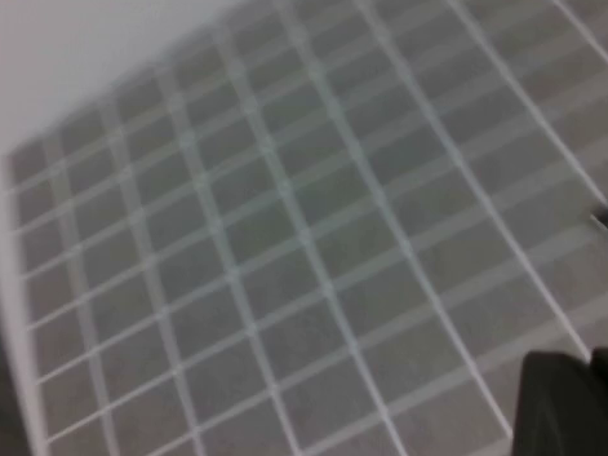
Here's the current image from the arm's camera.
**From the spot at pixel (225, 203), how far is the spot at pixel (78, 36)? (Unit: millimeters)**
154

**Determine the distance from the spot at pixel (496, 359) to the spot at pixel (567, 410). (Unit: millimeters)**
323

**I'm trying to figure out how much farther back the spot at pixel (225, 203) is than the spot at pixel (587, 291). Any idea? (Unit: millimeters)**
109

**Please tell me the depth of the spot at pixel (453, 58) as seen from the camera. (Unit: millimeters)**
511

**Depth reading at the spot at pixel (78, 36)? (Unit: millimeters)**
527

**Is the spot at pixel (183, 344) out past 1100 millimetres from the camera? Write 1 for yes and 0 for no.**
0

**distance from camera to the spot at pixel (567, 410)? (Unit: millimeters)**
92

